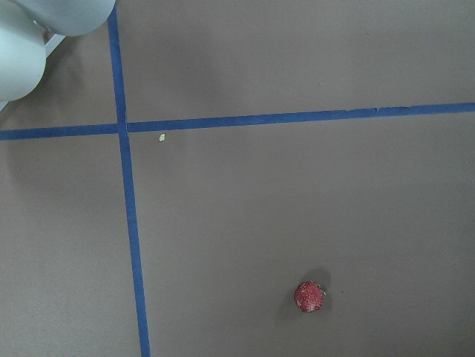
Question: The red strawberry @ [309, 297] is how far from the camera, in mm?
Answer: 354 millimeters

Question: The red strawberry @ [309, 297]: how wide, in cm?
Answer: 3 centimeters

